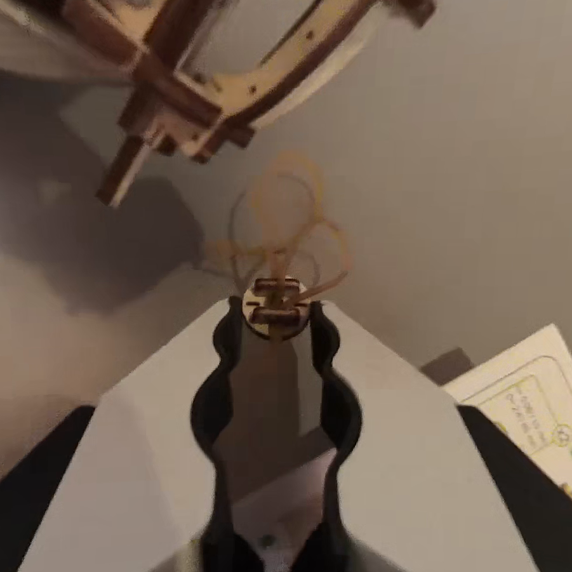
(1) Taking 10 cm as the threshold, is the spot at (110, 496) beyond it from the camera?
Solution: no
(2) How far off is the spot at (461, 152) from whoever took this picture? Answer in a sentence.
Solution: It's 20.5 cm away.
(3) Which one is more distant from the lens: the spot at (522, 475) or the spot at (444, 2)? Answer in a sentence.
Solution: That would be the spot at (444, 2).
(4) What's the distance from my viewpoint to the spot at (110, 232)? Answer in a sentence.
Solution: The spot at (110, 232) sits about 18.7 cm away.
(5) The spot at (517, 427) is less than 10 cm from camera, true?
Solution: no
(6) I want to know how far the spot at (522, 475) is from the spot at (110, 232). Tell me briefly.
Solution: Somewhere around 15.6 cm.
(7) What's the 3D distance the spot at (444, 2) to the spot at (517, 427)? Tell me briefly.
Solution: Looks like 17.3 cm.
